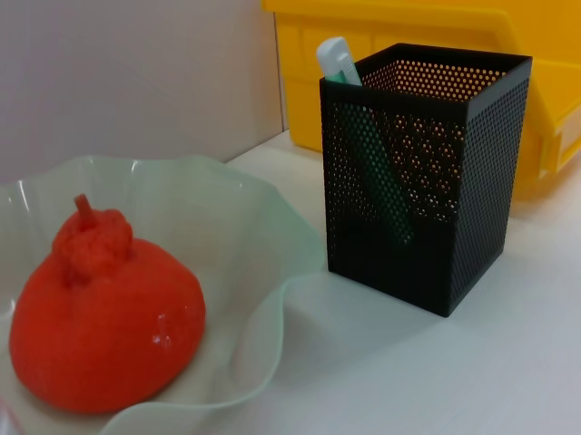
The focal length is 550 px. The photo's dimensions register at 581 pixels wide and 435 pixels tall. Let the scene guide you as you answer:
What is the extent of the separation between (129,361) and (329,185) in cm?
12.6

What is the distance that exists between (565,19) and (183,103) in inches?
10.82

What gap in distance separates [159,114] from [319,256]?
0.653 ft

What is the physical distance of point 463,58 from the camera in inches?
10.92

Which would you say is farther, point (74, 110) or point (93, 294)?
point (74, 110)

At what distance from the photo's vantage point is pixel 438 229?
9.72 inches

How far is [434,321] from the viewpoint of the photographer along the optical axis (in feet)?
0.87

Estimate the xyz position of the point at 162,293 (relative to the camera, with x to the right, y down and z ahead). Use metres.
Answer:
(-0.050, 0.030, 0.228)

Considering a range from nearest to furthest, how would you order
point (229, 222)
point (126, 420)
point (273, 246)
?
point (126, 420) < point (273, 246) < point (229, 222)

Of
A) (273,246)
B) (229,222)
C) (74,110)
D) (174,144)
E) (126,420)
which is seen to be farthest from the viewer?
(174,144)

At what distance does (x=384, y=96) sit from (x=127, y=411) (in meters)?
0.16

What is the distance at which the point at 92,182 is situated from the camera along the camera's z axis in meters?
0.32

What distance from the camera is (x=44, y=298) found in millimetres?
228

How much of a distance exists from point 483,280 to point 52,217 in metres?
0.24

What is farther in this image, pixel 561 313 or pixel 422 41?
pixel 422 41

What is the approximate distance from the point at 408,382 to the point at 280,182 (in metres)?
0.20

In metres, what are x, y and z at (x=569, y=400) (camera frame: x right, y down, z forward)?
(0.113, 0.072, 0.221)

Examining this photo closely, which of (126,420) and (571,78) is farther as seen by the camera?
(571,78)

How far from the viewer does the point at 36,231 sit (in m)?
0.31

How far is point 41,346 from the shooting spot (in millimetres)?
216

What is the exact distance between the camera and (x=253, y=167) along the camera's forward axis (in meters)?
0.43

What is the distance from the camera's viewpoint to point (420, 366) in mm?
242

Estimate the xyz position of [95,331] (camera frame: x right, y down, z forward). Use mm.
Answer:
(-72, 43, 212)
